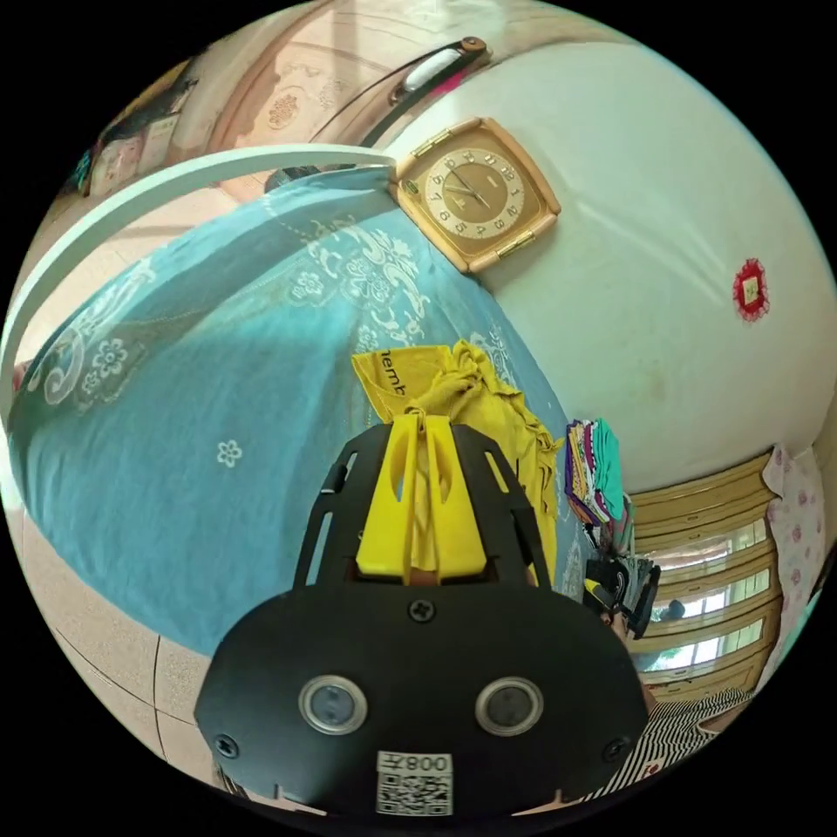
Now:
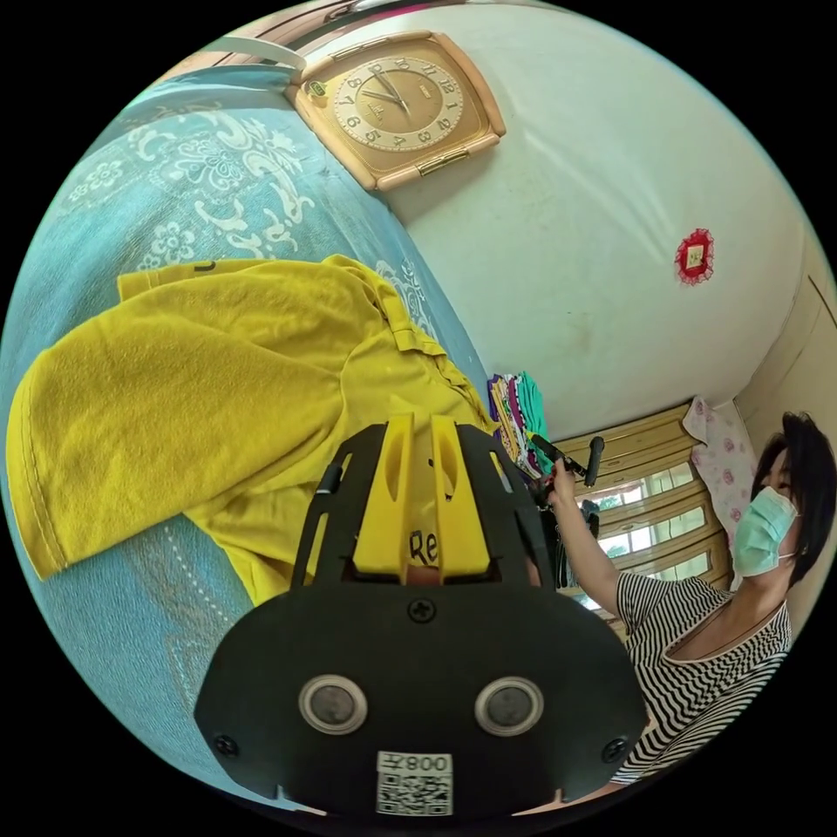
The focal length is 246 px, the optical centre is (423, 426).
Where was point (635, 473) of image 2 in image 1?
[711, 530]
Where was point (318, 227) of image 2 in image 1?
[434, 318]
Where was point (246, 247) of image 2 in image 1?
[400, 339]
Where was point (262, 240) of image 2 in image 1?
[407, 333]
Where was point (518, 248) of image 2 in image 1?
[587, 309]
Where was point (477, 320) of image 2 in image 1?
[558, 371]
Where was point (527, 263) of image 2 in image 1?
[596, 321]
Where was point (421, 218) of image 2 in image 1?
[506, 288]
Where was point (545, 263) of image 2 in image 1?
[612, 319]
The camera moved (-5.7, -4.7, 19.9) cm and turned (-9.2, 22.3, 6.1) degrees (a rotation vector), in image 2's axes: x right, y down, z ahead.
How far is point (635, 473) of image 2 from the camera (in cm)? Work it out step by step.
Same point in image 1: (711, 530)
Lens distortion: too large to triangulate
Estimated depth ≈ 153.9 cm
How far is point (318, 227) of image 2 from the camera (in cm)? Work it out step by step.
Same point in image 1: (434, 318)
Lens distortion: too large to triangulate
Estimated depth ≈ 25.3 cm
